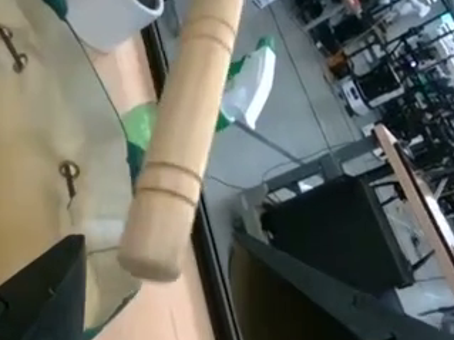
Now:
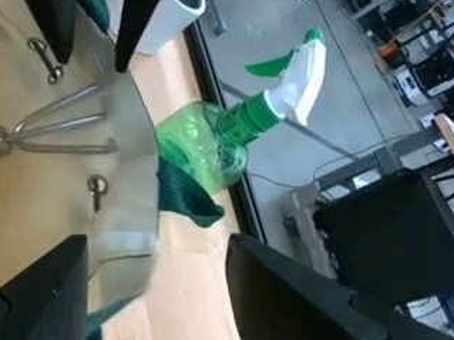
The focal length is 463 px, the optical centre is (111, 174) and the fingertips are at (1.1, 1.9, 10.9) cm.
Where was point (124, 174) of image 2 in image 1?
[94, 160]
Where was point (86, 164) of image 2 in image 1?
[55, 149]
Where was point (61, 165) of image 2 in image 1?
[31, 150]
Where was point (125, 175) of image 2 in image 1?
[95, 161]
